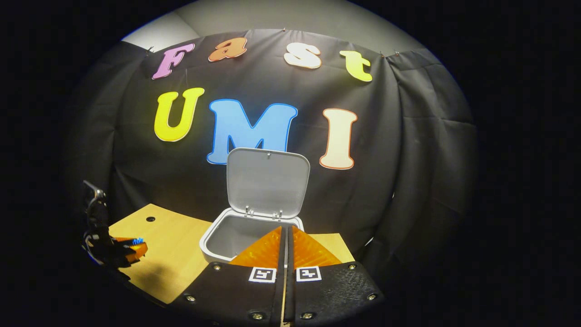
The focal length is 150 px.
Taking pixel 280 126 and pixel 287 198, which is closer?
pixel 287 198

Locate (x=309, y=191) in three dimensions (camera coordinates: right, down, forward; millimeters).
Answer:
(96, 120, 621)

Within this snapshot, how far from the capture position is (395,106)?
56.6cm

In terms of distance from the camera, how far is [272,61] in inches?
18.49

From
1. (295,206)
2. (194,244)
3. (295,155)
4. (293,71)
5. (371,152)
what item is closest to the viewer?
(295,155)

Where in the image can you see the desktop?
[172, 254]

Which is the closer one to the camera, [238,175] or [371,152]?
[238,175]

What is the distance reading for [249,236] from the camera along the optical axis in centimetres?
36.0

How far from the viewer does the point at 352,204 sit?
0.658m

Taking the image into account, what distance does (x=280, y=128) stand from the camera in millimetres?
537

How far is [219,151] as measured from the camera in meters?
0.528

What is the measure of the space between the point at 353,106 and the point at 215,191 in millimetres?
751

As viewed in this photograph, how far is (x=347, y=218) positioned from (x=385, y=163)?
1.243 ft

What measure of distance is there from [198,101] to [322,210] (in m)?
0.801

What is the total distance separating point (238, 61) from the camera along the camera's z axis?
45.1 centimetres

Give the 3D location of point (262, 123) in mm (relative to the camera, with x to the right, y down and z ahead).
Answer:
(-95, -188, 524)

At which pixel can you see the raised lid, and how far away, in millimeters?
(268, 181), 328 millimeters

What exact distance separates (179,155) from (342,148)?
2.358 feet

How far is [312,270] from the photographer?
0.062 metres
